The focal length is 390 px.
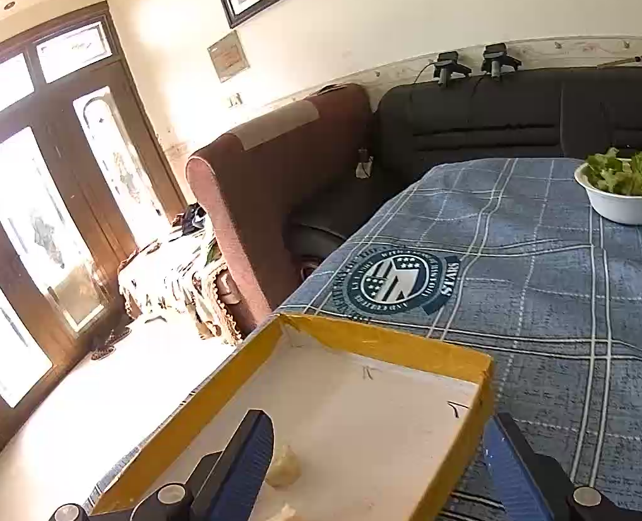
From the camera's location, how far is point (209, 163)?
1.280 metres

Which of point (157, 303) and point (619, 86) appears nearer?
point (619, 86)

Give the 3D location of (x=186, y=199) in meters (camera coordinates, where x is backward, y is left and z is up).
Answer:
(-3.403, 1.242, 0.581)

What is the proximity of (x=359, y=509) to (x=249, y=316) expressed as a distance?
1.543m

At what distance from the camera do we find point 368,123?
5.849ft

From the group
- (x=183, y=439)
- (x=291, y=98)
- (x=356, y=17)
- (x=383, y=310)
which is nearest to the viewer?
(x=183, y=439)

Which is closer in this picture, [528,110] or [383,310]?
[383,310]

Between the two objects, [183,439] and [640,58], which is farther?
[640,58]

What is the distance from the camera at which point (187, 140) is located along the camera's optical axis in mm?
3004

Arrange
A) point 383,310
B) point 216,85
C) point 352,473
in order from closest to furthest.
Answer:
point 352,473 → point 383,310 → point 216,85

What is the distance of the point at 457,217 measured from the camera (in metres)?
0.524

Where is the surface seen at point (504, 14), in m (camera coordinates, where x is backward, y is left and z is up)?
(-1.268, -0.708, 1.082)

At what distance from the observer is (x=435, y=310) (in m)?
0.381

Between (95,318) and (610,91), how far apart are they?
348.6 centimetres

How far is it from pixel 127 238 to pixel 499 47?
2937 millimetres

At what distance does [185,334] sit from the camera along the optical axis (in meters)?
2.185

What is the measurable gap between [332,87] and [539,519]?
1932mm

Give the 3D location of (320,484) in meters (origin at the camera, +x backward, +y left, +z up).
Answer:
(-0.249, 0.005, -0.162)

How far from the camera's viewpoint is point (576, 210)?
446 millimetres

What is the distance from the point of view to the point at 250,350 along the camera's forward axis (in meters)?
0.375

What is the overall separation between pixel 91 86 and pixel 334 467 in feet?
11.385

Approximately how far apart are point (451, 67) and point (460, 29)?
208mm

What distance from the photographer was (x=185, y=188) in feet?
10.967
